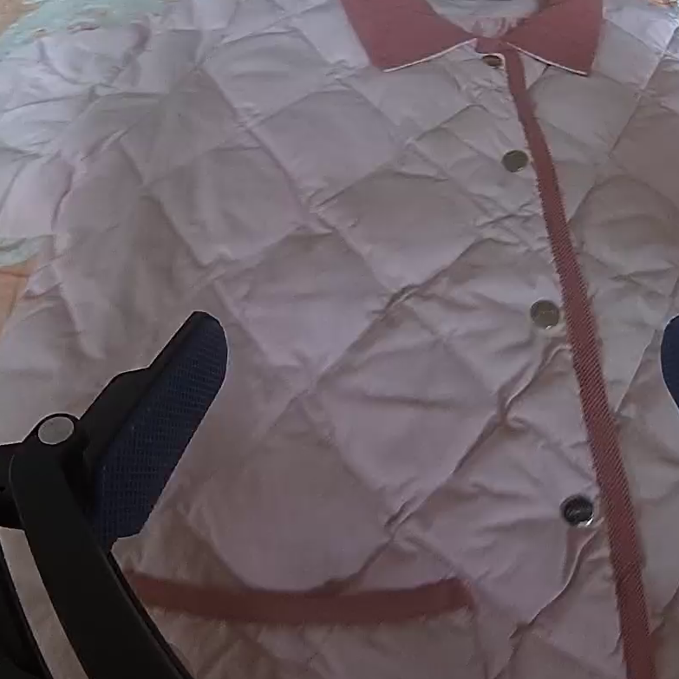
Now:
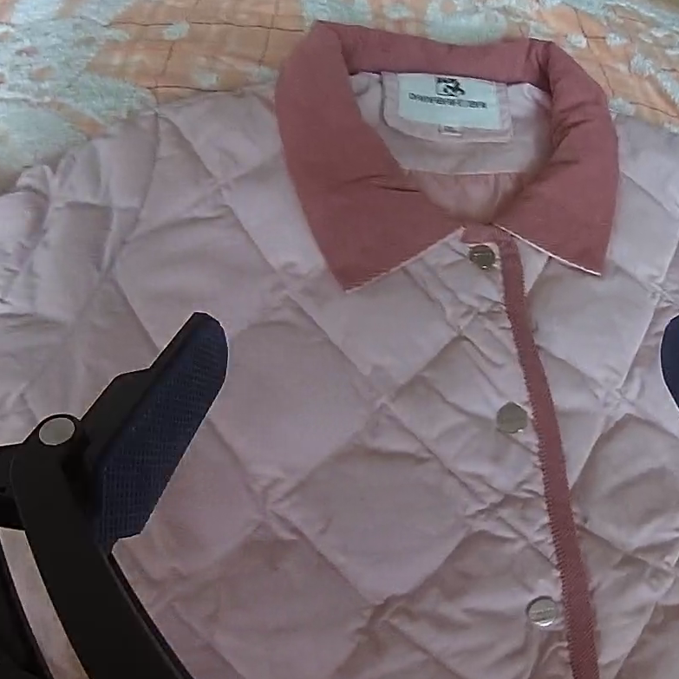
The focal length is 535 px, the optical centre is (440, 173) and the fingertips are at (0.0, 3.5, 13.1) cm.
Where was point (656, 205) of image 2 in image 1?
[637, 41]
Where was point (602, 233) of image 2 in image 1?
[589, 50]
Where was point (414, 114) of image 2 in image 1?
out of view
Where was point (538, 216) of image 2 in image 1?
[537, 38]
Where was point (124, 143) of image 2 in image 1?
out of view
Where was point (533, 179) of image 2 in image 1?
[533, 18]
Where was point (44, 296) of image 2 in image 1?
[146, 78]
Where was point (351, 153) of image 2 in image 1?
out of view
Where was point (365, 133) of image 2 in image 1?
out of view
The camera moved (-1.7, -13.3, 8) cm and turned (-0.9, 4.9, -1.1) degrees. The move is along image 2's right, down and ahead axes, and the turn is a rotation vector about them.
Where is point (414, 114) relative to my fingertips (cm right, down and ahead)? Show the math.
In image 1: out of view, so can't triangulate
Estimated depth ≈ 35.3 cm
Right of the camera = (x - centre x) · depth / focal length = (414 - 440) · 35.3 / 535 = -1.7 cm
Down from the camera = (y - centre y) · depth / focal length = (114 - 173) · 35.3 / 535 = -3.9 cm
From the fingertips = (right, down, depth) - fingertips = (-1.7, -3.9, 35.3) - (0.0, 3.5, 13.1) = (-1.7, -7.4, 22.2) cm
Between the fingers? no
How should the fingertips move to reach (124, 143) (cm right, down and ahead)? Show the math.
In image 1: out of view, so can't triangulate
Estimated depth ≈ 28.2 cm
Right of the camera ≈ -19.1 cm
Down from the camera ≈ -1.8 cm
From the fingertips = (right, down, depth) - fingertips = (-19.1, -1.8, 28.2) - (0.0, 3.5, 13.1) = (-19.1, -5.3, 15.1) cm
Between the fingers? no
